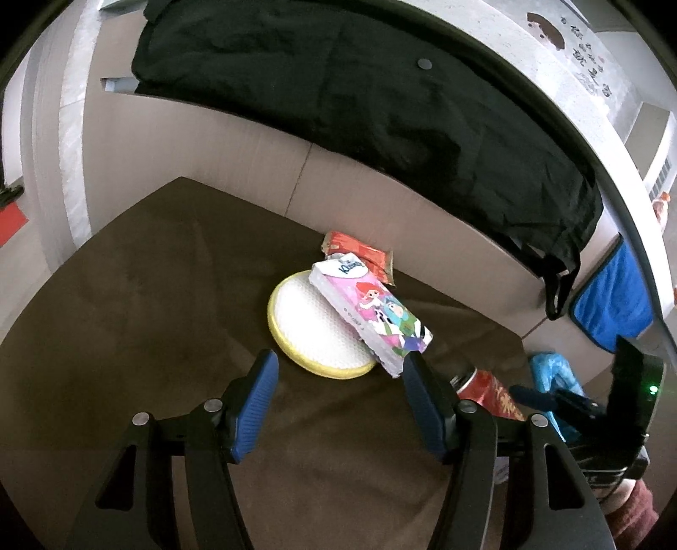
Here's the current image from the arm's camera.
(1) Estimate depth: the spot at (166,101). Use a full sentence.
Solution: The spot at (166,101) lies at roughly 226 millimeters from the camera.
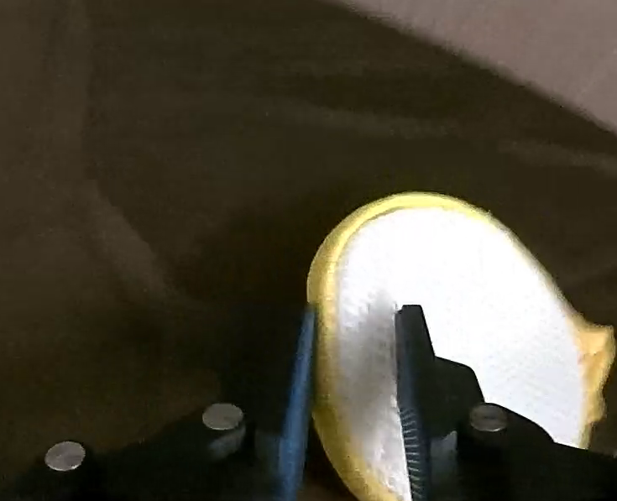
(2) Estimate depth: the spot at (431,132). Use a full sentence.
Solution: The spot at (431,132) lies at roughly 218 millimeters from the camera.
